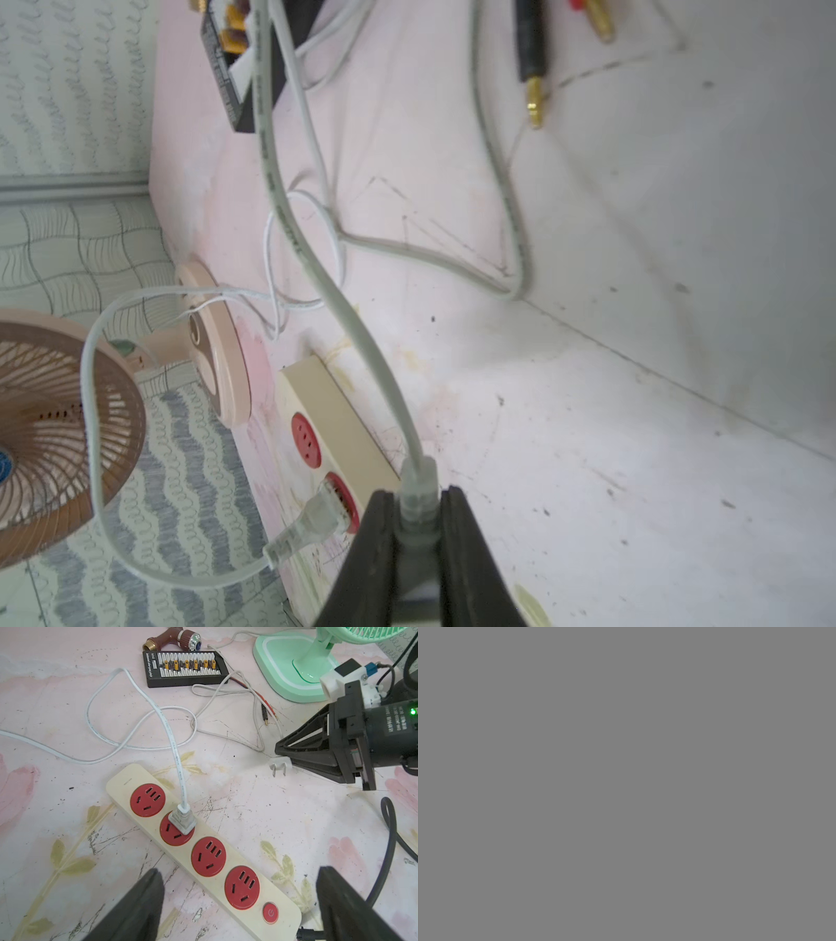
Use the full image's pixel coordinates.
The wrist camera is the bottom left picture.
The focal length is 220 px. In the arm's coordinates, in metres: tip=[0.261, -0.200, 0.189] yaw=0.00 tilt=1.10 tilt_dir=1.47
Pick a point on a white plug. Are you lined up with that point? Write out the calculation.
White plug: at (183, 820)
Going straight down, the gripper lands at: (208, 905)
Gap right in the image ≈ -0.037 m
Gap up in the image ≈ 0.064 m
Image right, in the arm's axes = (cos(yaw), sin(yaw)) = (cos(0.00), sin(0.00)) = (1.000, 0.000)
Image up, in the arm's axes = (-sin(yaw), cos(yaw)) = (0.000, 1.000)
Move = gap right * image right + gap up * image up = -0.037 * (1.000, 0.000) + 0.064 * (0.000, 1.000) = (-0.037, 0.064) m
Target = tip + move = (0.261, -0.200) + (-0.037, 0.064) = (0.224, -0.136) m
Distance to move = sqrt((-0.037)^2 + 0.064^2) = 0.074 m
Lined up (within 0.02 m)? 0.074 >= 0.02, so no
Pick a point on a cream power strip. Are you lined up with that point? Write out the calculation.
Cream power strip: at (273, 928)
Going straight down, the gripper lands at: (208, 905)
Gap right in the image ≈ 0.062 m
Gap up in the image ≈ -0.019 m
Image right, in the arm's axes = (cos(yaw), sin(yaw)) = (cos(0.00), sin(0.00)) = (1.000, 0.000)
Image up, in the arm's axes = (-sin(yaw), cos(yaw)) = (0.000, 1.000)
Move = gap right * image right + gap up * image up = 0.062 * (1.000, 0.000) + (-0.019) * (0.000, 1.000) = (0.062, -0.019) m
Target = tip + move = (0.261, -0.200) + (0.062, -0.019) = (0.323, -0.219) m
Distance to move = sqrt(0.062^2 + (-0.019)^2) = 0.065 m
Lined up (within 0.02 m)? 0.065 >= 0.02, so no
